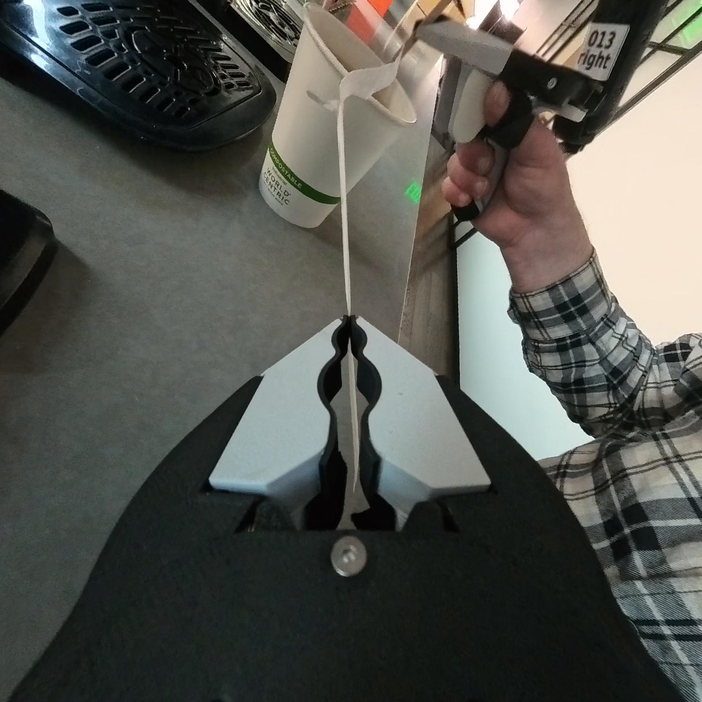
Question: How far does the camera sit from the spot at (178, 46)?
A) 106 millimetres B) 72 millimetres C) 156 millimetres D) 230 millimetres
Answer: D

Question: Find how much deeper the spot at (603, 117) is than the spot at (105, 346) in this image.
A) 117 millimetres B) 265 millimetres C) 399 millimetres D) 176 millimetres
Answer: A

Question: how far the spot at (602, 177) from the spot at (5, 448)
A) 3113 millimetres B) 1766 millimetres C) 1001 millimetres
Answer: A

